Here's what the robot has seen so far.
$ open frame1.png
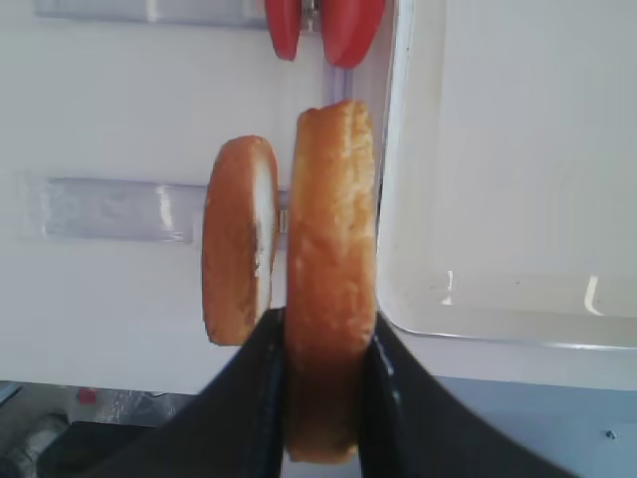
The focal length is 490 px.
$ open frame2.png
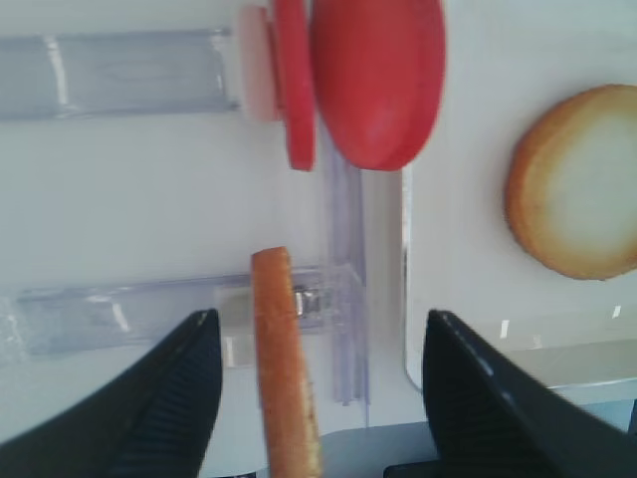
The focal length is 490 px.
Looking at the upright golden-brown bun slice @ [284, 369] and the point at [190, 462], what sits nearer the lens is the point at [190, 462].
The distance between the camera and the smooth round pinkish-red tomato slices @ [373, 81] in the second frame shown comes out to 159 millimeters.
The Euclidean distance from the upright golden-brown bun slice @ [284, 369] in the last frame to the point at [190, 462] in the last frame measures 62 millimeters.
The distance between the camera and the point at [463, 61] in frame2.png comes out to 230 millimeters.
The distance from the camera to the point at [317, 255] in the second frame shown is 249 millimeters.
